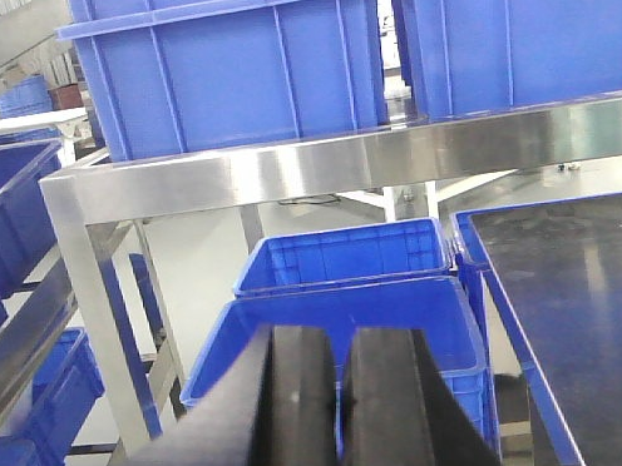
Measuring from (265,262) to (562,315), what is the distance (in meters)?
0.992

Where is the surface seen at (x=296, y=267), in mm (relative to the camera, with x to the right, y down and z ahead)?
(-34, 81, 1457)

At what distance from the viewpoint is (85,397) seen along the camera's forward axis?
136.7cm

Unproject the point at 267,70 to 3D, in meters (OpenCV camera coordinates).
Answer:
(-0.047, -0.177, 0.674)

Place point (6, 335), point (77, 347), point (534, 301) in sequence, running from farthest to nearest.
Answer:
point (77, 347)
point (6, 335)
point (534, 301)

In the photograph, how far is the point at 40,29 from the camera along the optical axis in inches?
46.30

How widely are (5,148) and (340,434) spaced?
1400 millimetres

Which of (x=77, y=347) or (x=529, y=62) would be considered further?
(x=77, y=347)

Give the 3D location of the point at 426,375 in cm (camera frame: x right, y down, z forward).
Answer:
(1.9, 2.3, 10.1)

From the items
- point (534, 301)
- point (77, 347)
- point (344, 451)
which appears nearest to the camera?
point (344, 451)

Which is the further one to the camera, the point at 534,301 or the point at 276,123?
the point at 276,123

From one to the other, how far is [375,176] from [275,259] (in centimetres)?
82.0

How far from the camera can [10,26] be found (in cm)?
109.0

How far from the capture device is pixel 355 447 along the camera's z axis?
85 millimetres

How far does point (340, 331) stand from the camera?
1.150 metres

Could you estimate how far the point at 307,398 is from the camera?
9.7 cm

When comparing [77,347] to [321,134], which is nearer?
[321,134]

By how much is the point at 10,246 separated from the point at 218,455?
1.171 m

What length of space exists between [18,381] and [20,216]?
332 millimetres

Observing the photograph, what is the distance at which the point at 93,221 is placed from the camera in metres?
0.688

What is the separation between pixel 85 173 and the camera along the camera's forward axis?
2.194ft

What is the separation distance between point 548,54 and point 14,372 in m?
0.876

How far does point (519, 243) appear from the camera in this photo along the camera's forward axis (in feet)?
1.881
